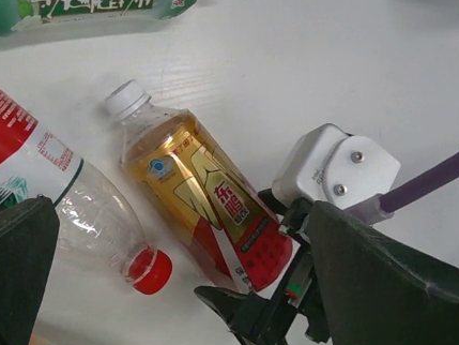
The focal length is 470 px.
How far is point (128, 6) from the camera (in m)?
0.322
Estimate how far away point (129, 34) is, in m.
0.374
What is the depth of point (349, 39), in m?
0.521
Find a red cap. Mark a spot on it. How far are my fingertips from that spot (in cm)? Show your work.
Where the fingertips would meet: pixel (180, 208), depth ≈ 14.9 cm
Red cap: pixel (150, 269), depth ≈ 31.9 cm
Ahead = object depth - fingertip depth = 31.9 - 14.9 = 17.0 cm
Right of the fingertips ≈ -2.6 cm
Down from the fingertips ≈ 6.1 cm
Distance = √(ahead² + right² + down²) = √(17.0² + (-2.6)² + 6.1²) = 18.2 cm
